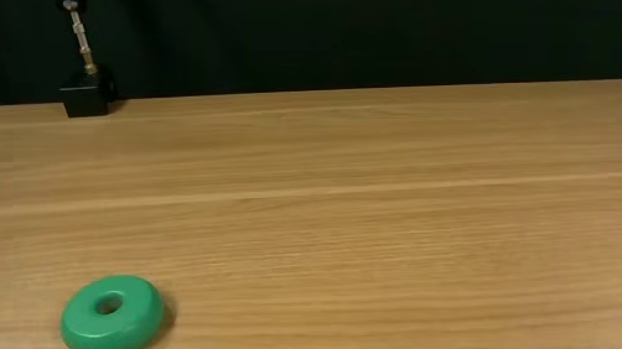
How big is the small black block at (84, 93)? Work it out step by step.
Physical size ≈ 6.4 cm
Edge pixels: (62, 99), (114, 87)
Size in pixels = sqrt((114 - 62)^2 + (99 - 87)^2) = 53 px
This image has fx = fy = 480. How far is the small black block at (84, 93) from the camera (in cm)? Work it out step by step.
Depth = focal length * physical size / size in pixels = 480 * 6.4 / 53 = 58.0 cm
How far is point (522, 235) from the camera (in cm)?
36.4
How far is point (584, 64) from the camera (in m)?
0.68
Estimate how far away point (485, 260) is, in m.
0.34
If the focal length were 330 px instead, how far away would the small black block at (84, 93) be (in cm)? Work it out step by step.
Depth = focal length * physical size / size in pixels = 330 * 6.4 / 53 = 39.8 cm
